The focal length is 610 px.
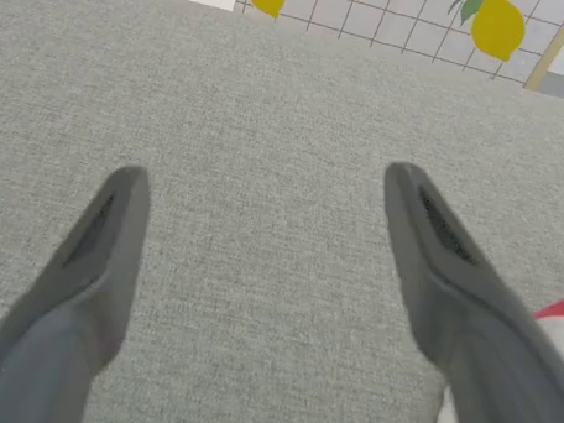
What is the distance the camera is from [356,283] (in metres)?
0.219

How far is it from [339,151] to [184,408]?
14.0cm

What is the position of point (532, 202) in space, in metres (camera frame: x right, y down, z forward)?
(0.114, -0.005, 0.285)

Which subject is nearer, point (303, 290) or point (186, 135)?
point (303, 290)

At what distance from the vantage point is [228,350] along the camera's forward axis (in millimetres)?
187

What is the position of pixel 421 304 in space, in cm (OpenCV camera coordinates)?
(2.0, 1.3, 9.3)

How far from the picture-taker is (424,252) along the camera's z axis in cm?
9.2

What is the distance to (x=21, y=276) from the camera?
0.185 metres

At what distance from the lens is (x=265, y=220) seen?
9.00 inches

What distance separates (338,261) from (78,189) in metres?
0.097

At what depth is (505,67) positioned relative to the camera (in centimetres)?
89.3

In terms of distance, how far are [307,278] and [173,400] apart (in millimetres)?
64

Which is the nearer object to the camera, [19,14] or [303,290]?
[303,290]

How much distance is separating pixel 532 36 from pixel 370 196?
0.728 meters

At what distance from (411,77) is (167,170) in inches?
7.09

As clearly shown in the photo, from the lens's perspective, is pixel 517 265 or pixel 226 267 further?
pixel 517 265

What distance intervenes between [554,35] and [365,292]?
784 mm

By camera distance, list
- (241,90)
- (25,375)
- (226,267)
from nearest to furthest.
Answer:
(25,375) → (226,267) → (241,90)

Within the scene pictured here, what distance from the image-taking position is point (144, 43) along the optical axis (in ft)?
0.979

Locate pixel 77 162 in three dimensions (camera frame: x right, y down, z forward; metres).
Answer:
(-0.077, -0.019, 0.224)

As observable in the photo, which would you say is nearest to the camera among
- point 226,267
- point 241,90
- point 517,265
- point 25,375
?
point 25,375

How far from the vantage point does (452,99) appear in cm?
34.5

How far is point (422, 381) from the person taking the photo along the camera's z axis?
0.651ft
